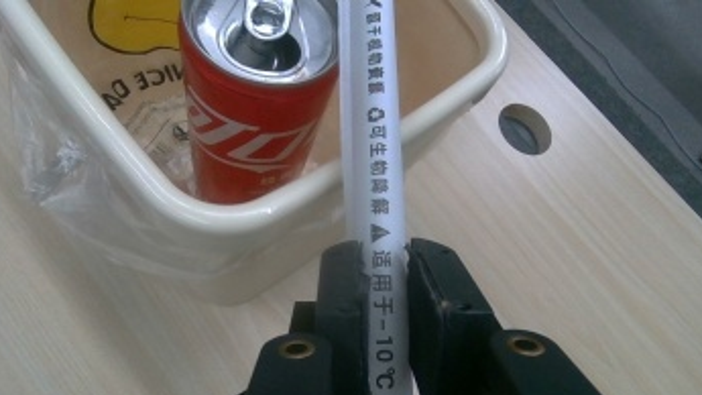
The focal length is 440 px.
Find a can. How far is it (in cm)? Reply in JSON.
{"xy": [253, 100], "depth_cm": 14.4}
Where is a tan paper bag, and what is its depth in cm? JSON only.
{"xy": [117, 62], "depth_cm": 23.9}
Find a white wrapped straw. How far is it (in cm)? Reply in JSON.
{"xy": [375, 174], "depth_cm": 10.1}
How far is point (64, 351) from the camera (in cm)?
23.4
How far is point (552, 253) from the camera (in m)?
0.331
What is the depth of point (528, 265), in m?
0.322
